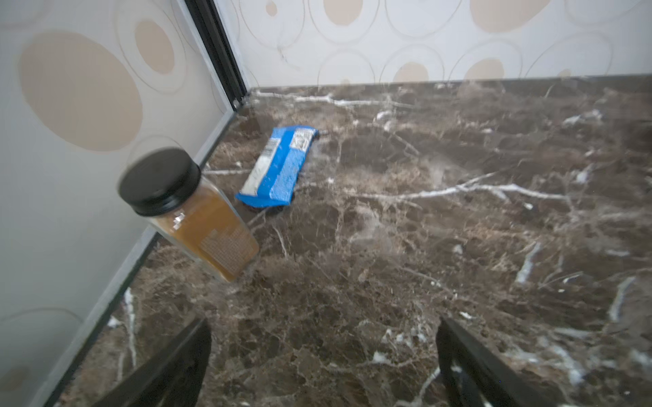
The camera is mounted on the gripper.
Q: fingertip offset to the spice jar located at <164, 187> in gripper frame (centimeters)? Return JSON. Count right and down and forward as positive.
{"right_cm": -8.9, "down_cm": -3.8, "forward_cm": 5.6}
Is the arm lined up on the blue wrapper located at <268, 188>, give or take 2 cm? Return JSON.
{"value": false}
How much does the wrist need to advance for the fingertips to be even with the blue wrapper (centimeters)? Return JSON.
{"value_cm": 16.2}
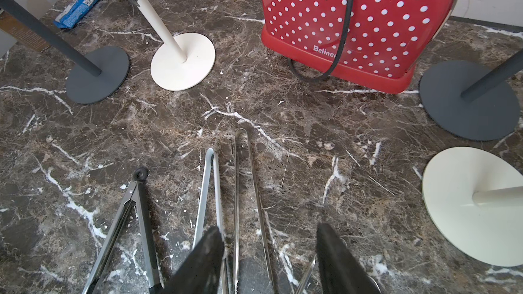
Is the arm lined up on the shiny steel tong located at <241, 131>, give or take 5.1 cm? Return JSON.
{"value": false}
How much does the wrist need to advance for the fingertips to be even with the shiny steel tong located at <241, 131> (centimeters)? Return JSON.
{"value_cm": 24.1}
